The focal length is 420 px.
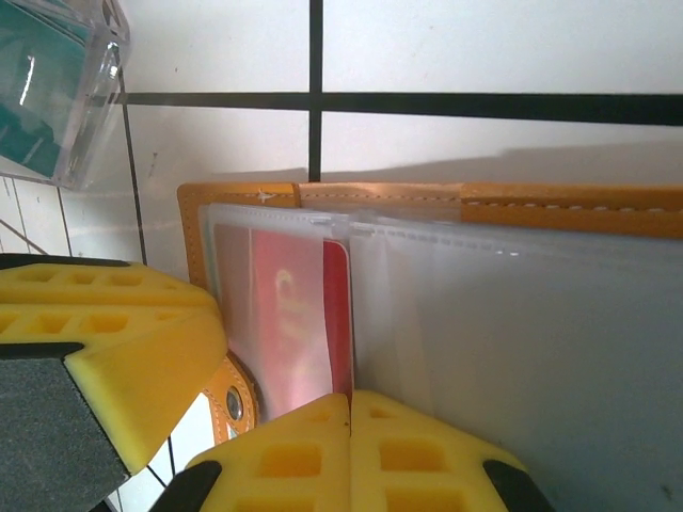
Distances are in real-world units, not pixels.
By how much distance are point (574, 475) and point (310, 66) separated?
0.091m

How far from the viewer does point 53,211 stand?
0.248 meters

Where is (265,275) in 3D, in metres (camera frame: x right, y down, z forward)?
(-0.019, 0.004, 0.107)

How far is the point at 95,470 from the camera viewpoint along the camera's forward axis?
9.5 cm

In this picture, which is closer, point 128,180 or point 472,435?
point 472,435

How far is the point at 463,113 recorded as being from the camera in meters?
0.072

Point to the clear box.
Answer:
[53, 85]

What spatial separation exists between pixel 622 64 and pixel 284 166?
0.072 metres

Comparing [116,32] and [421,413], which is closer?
[421,413]

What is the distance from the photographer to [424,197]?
77 mm

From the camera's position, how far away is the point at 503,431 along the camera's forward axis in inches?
2.68

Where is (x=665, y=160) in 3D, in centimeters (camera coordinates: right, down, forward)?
(4.3, -1.3, 5.6)

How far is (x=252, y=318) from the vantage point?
0.382 ft

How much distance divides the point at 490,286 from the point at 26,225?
0.346 meters

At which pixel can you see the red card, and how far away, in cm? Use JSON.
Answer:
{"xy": [288, 309], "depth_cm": 10.3}

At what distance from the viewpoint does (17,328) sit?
3.68 inches

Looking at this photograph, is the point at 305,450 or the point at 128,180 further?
the point at 128,180

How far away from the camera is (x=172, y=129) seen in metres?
0.137

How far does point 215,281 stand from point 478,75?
94mm

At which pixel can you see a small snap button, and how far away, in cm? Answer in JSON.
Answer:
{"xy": [235, 403], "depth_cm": 13.1}
